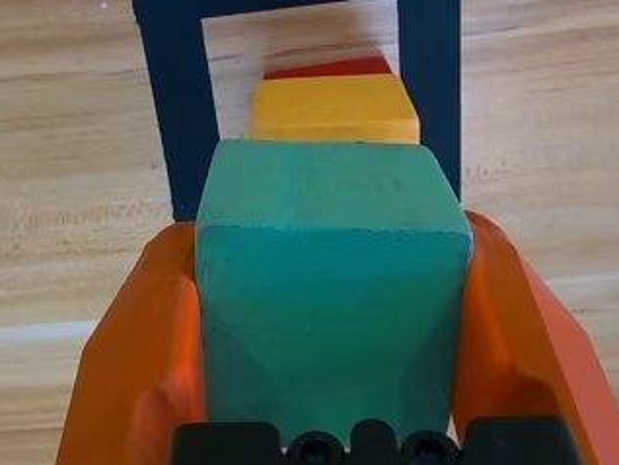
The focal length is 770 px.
- Taking 3 in as the threshold, is the green cube located at (329,296) beyond it from the camera? True or false?
- true
- distance camera the point at (109,154)
- 10.3 in
- What's the distance from my viewpoint to the tape square located at (174,80)?
- 9.8 in
